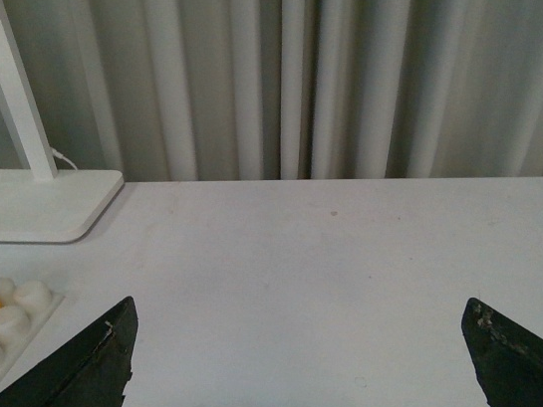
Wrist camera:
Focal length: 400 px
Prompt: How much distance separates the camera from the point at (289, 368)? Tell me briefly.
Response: The point at (289, 368) lies at roughly 283 mm from the camera.

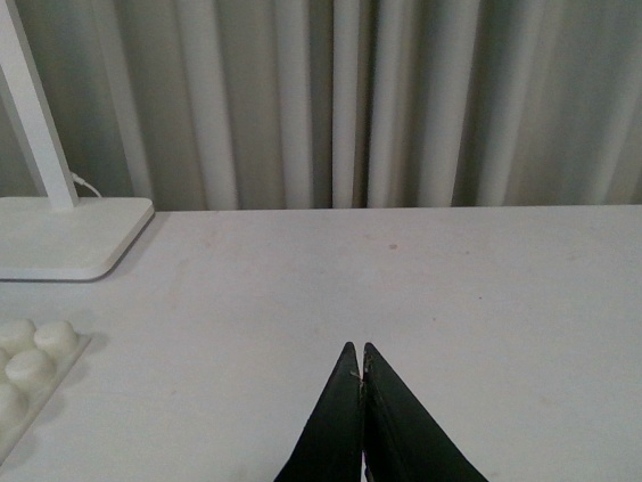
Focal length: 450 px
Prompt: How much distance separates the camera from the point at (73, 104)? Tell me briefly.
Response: The point at (73, 104) lies at roughly 575 mm from the camera.

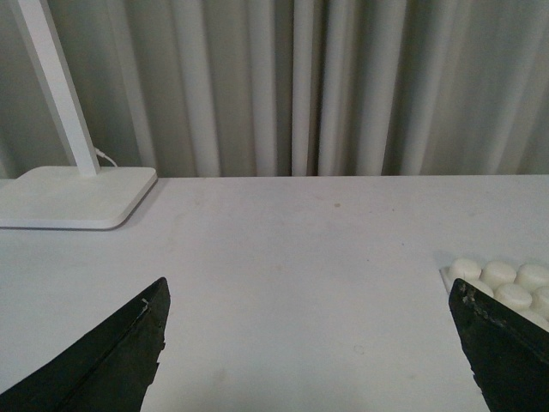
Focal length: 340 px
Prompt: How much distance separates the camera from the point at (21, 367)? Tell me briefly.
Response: The point at (21, 367) lies at roughly 258 mm from the camera.

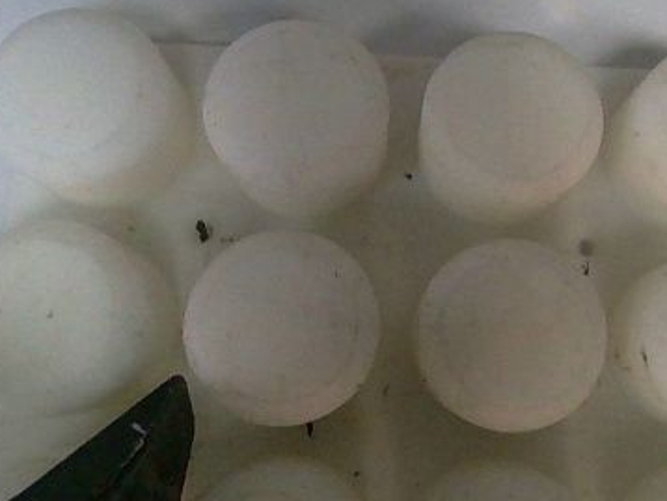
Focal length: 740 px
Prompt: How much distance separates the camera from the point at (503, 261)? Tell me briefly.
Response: The point at (503, 261) lies at roughly 96 mm from the camera.

